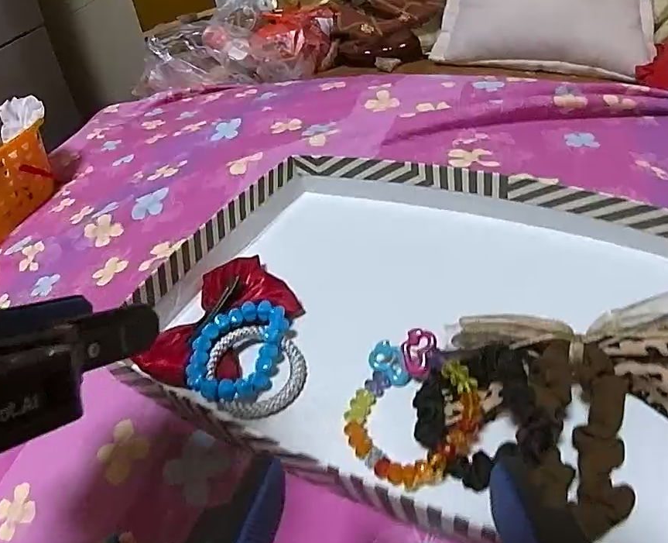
Prompt: Tell me the distance from the camera to the spot at (569,91). Answer in a sentence.
Response: Its depth is about 45.6 cm.

Prompt: What is the Euclidean distance between the spot at (220,288) and the spot at (618,369)? Tell me briefly.
Response: 23.3 cm

Prompt: The spot at (486,281) is how far from the camera? Answer in a sentence.
Response: The spot at (486,281) sits about 27.2 cm away.

Prompt: What is the distance between the camera and the spot at (220,288)? Tell me briefly.
Response: Around 29.8 cm.

Prompt: What is the distance between the camera and the spot at (101,82)? Tell me briefly.
Response: Somewhere near 157.7 cm.

Prompt: Work out how far the spot at (618,369) is from the camera's viewpoint. Answer in a sentence.
Response: That's 17.8 cm.

